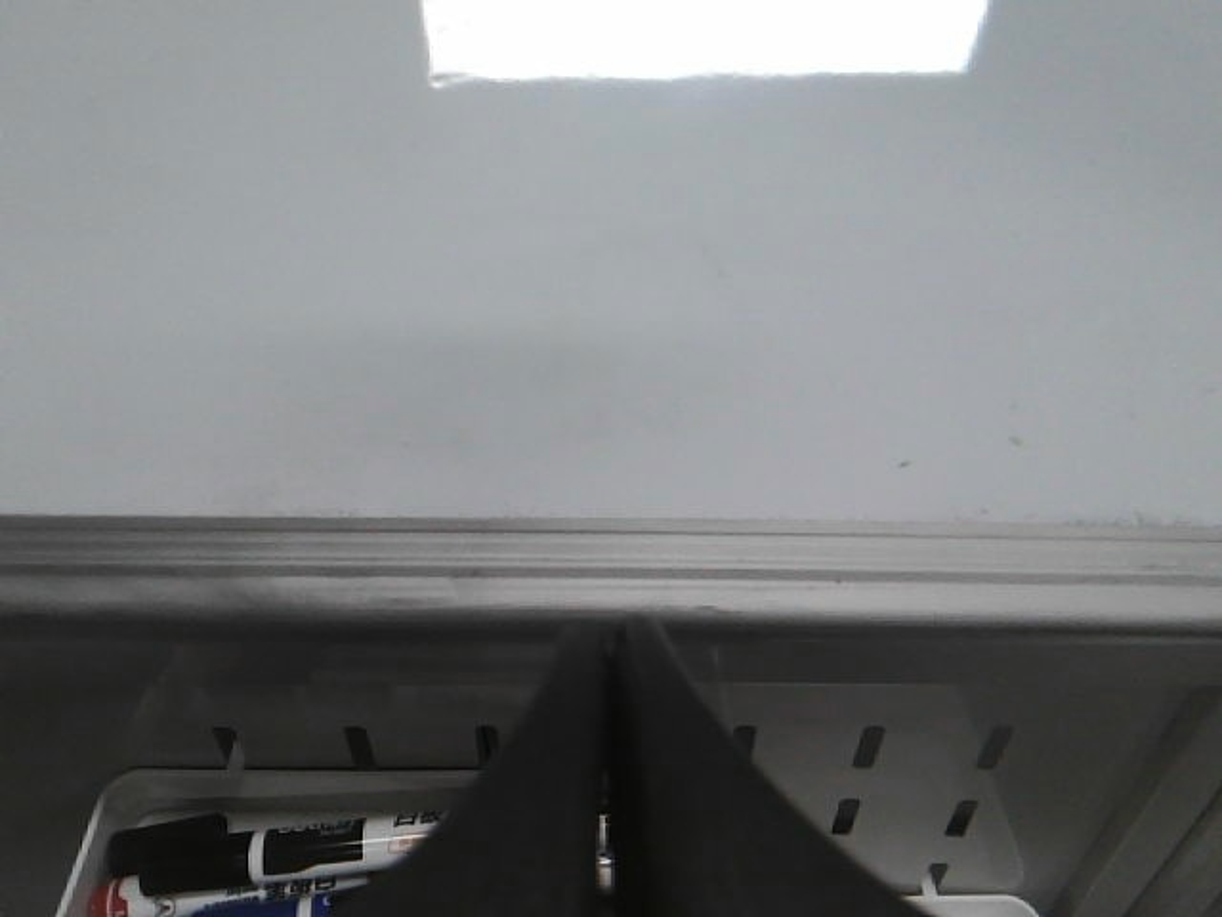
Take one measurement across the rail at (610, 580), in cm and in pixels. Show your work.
Actual size ≈ 2.0 cm
Edge pixels: (610, 616), (611, 522)
Apparent size = √((611 - 610)² + (616 - 522)²) = 94 px
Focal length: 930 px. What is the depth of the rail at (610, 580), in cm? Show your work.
Depth = focal length · actual size / apparent size = 930 · 2.0 / 94 = 19.8 cm
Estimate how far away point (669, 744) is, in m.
0.085
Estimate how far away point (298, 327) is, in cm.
19.7
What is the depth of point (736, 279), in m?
0.199
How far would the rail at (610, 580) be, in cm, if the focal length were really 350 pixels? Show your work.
Depth = focal length · actual size / apparent size = 350 · 2.0 / 94 = 7.4 cm
